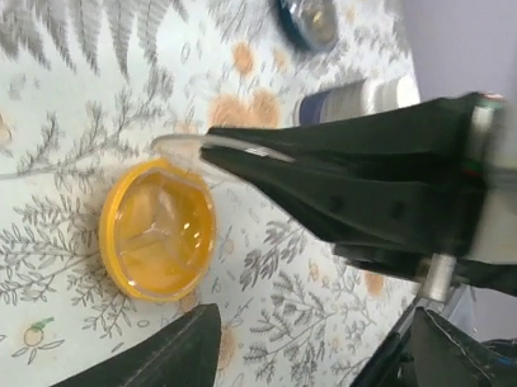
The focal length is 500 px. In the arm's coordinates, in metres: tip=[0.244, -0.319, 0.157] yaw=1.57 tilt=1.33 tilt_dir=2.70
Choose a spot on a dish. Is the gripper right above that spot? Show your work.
Dish: at (159, 229)
Spot straight below the gripper: (48, 330)
Offset right in the image ≈ 0.049 m
Offset up in the image ≈ 0.056 m
Image right, in the arm's axes = (cos(yaw), sin(yaw)) = (cos(1.57), sin(1.57)) = (0.001, 1.000)
Image up, in the arm's axes = (-sin(yaw), cos(yaw)) = (-1.000, 0.001)
Move = offset right × image right + offset up × image up = 0.049 × (0.001, 1.000) + 0.056 × (-1.000, 0.001) = (-0.056, 0.049) m
Goal = tip + move = (0.244, -0.319) + (-0.056, 0.049) = (0.188, -0.270) m
Distance to move = √((-0.056)² + 0.049²) = 0.074 m
Lined up (within 0.02 m)? 0.074 ≥ 0.02, so no
